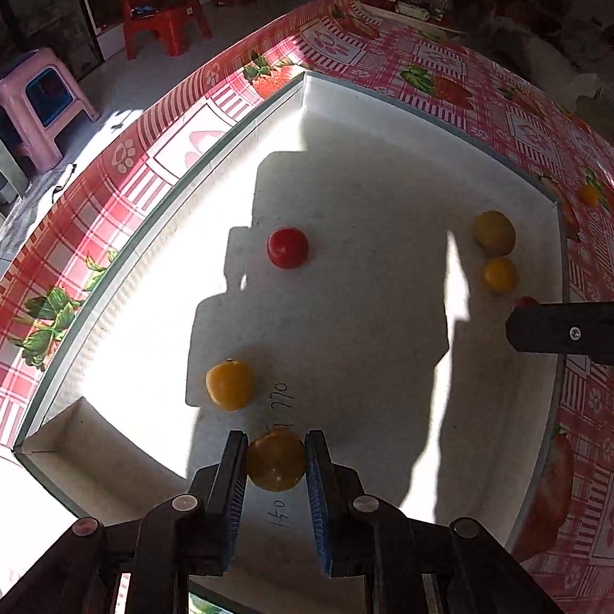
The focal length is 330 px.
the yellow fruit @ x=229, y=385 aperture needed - 2.0 centimetres
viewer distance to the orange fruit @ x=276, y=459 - 11.1 centimetres
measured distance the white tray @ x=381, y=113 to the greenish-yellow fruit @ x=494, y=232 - 11.7 centimetres
